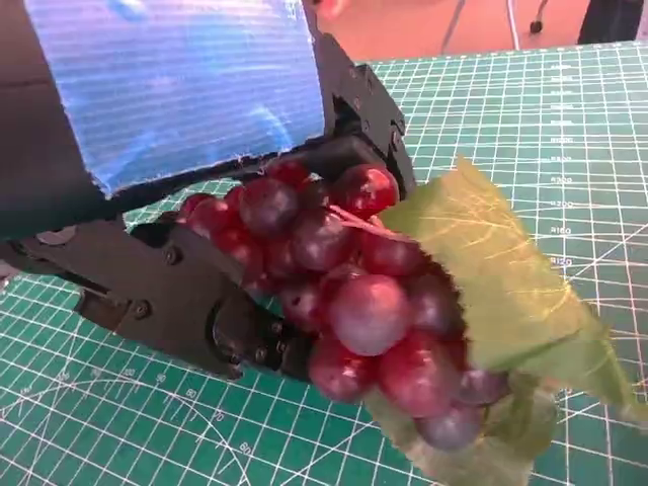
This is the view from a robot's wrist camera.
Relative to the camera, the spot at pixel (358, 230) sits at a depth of 3.7 in.
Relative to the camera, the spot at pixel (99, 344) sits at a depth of 6.7 in.
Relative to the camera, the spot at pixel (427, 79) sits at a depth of 10.6 in.
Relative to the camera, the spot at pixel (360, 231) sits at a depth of 3.7 in.
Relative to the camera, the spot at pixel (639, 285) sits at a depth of 5.4 in.
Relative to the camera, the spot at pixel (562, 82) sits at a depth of 9.1 in.
